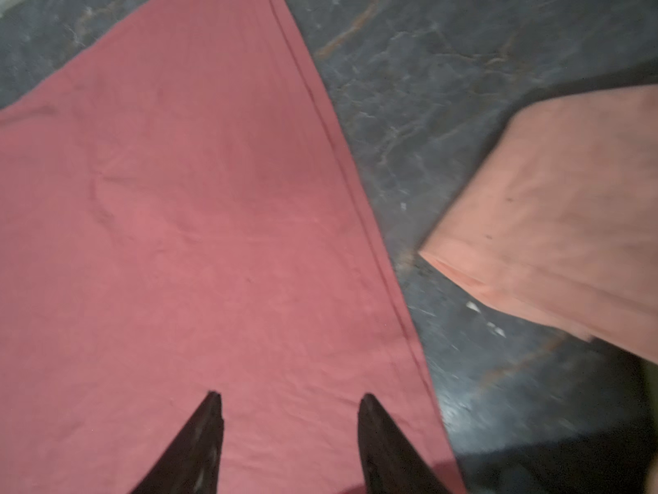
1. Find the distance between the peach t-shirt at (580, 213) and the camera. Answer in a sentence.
In camera coordinates, the peach t-shirt at (580, 213) has a depth of 18.1 cm.
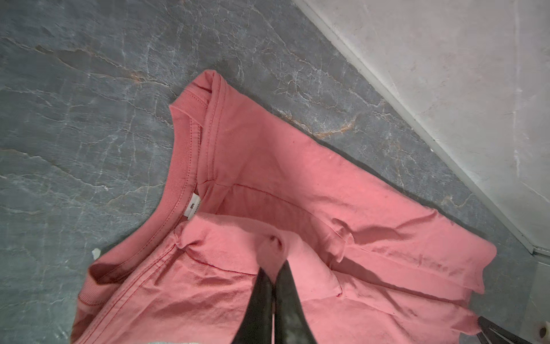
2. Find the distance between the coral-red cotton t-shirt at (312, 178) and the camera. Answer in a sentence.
In camera coordinates, the coral-red cotton t-shirt at (312, 178) has a depth of 24.9 cm.
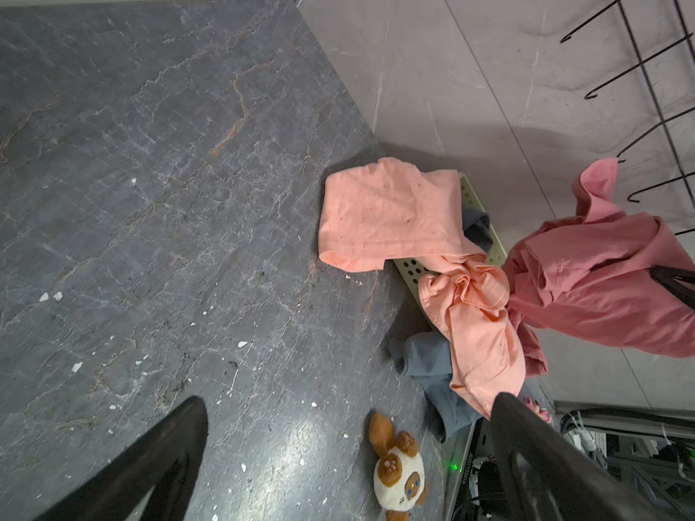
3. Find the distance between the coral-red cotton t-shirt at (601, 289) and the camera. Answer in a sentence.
In camera coordinates, the coral-red cotton t-shirt at (601, 289) has a depth of 32.3 cm.
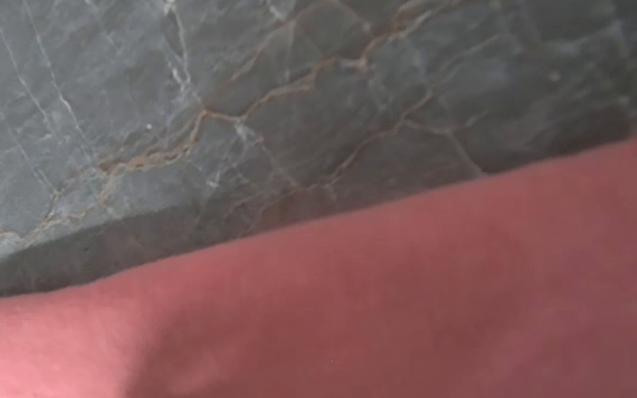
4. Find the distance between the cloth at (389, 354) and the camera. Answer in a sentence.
In camera coordinates, the cloth at (389, 354) has a depth of 8.8 cm.
